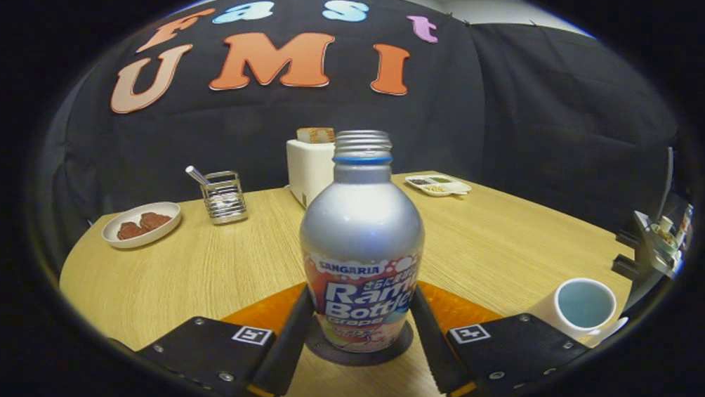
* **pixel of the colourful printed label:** (361,300)
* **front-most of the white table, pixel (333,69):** white table not found
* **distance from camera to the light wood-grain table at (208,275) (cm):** 21
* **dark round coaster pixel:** (359,353)
